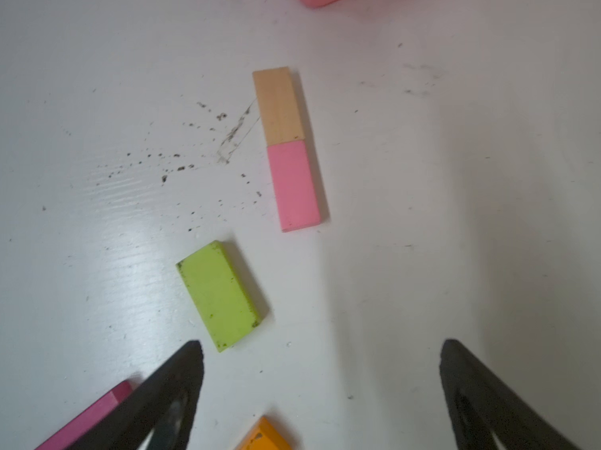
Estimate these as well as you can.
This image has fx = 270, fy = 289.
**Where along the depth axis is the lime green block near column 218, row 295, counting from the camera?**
17.7 cm

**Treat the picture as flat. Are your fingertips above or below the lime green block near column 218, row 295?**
Below

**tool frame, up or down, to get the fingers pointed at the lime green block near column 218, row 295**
Down

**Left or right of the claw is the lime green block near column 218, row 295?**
Left

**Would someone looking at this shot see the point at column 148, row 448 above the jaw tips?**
No

